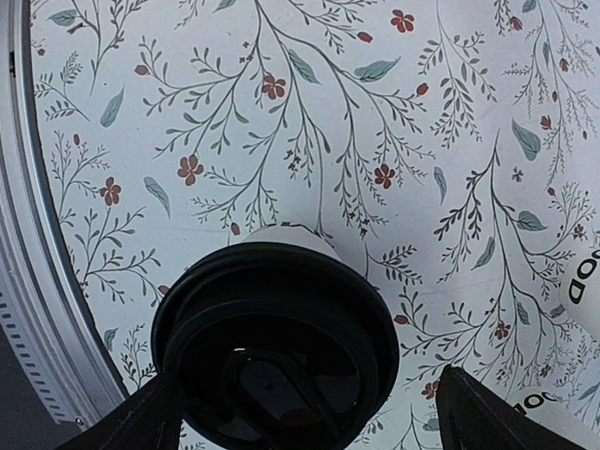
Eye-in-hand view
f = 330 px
<question>Pixel (329, 159) — depth? Measure in centimetres.</question>
<answer>approximately 20.0 centimetres</answer>
<question>How far away does pixel (495, 242) sit from the point where this was shot? Measure in centimetres.</question>
<answer>approximately 21.0 centimetres</answer>
<question>Depth estimate for pixel (345, 75), please. Measure in centimetres.</question>
<answer>approximately 18.9 centimetres</answer>
<question>Distance of pixel (266, 17) from the lens? Measure in centimetres.</question>
<answer>approximately 18.1 centimetres</answer>
